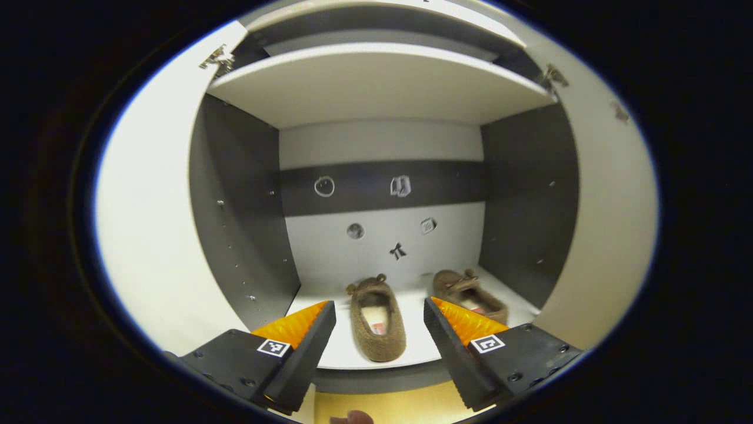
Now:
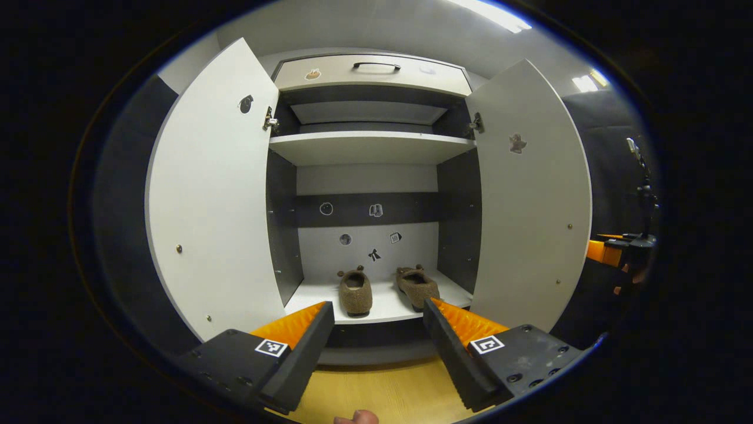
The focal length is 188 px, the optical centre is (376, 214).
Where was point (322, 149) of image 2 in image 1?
[307, 86]
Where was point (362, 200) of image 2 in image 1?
[379, 172]
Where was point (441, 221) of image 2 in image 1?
[488, 200]
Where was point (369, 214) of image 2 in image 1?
[389, 192]
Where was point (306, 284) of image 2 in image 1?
[303, 296]
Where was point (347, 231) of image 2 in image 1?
[357, 218]
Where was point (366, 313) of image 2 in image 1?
[396, 358]
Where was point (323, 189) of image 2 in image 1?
[318, 159]
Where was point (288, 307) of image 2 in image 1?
hidden
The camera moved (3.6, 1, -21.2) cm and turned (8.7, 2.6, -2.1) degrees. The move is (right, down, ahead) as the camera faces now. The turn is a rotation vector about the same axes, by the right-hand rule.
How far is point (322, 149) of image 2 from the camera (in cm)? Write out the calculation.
Same point in image 1: (307, 86)
Lens distortion: too large to triangulate
Depth ~ 42.3 cm
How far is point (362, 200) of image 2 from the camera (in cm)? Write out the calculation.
Same point in image 1: (379, 172)
Lens distortion: small
With the camera's turn undone = (379, 172) rotated by (-8.7, -2.6, 2.1) degrees = (371, 201)
Disparity in x = 371 - 362 = 9 px, too small to triangulate
Depth ~ 61.8 cm
